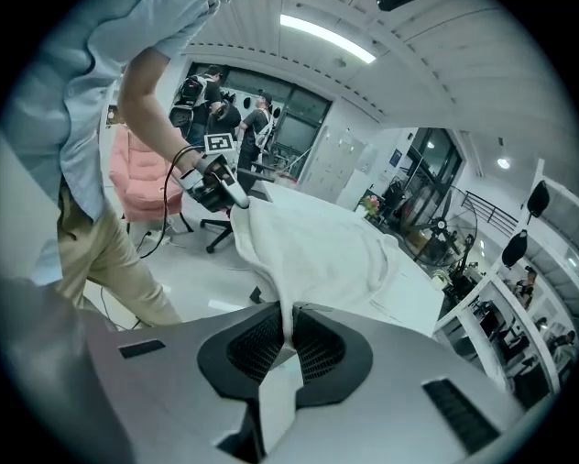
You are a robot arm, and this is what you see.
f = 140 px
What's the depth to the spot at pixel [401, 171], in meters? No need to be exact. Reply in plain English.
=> Maybe 3.4m.
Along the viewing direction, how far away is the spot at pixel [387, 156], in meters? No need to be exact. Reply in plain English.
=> Roughly 2.9m.
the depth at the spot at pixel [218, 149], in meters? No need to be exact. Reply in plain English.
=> It's about 0.3m away.
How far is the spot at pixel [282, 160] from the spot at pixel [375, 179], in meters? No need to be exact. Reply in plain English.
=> Just about 2.5m.
